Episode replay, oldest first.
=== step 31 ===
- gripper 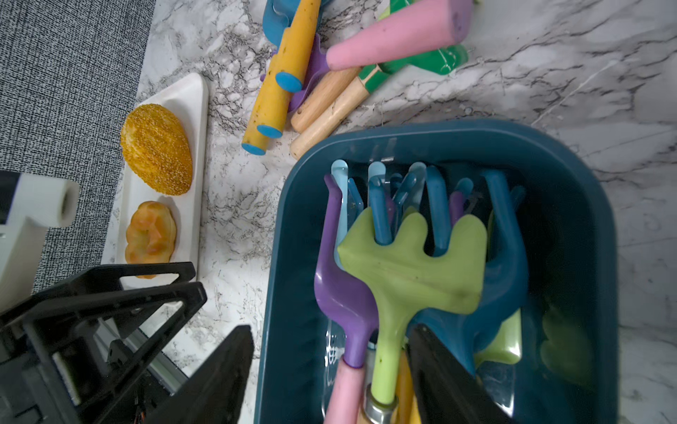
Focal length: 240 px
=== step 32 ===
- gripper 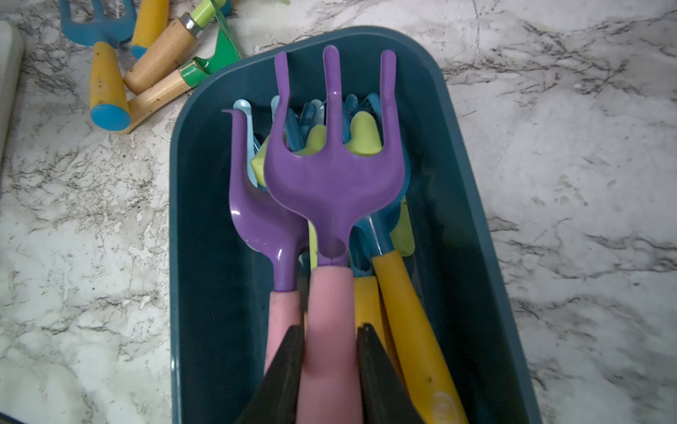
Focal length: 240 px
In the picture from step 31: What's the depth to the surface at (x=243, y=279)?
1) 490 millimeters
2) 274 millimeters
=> 2)
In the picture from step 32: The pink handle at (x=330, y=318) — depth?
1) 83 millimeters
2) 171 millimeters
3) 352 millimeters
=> 1)
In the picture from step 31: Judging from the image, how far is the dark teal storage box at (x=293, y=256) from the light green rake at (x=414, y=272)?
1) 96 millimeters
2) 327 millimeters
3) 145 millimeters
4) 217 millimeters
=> 1)
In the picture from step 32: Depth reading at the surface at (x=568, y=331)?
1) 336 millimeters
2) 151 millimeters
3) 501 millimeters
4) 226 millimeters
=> 2)
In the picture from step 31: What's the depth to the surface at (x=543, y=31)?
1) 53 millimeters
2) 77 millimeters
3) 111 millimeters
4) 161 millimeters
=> 4)
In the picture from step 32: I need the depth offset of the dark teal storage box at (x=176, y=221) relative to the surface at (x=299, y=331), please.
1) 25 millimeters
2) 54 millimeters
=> 2)
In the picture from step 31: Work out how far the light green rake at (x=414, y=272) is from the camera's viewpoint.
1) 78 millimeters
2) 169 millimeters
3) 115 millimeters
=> 3)
